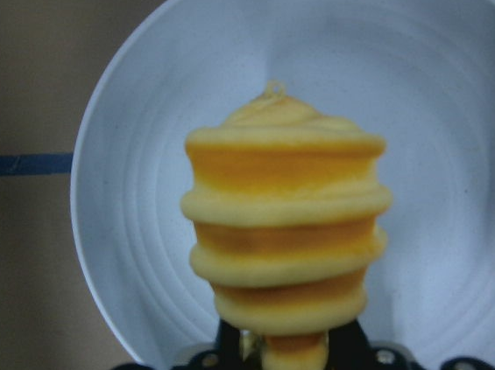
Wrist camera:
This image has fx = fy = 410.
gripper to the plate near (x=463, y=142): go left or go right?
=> right
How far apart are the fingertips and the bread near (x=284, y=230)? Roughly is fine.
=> around 7 cm
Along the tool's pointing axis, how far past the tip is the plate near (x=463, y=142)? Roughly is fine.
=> around 2 cm
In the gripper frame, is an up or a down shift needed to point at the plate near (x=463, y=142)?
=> up
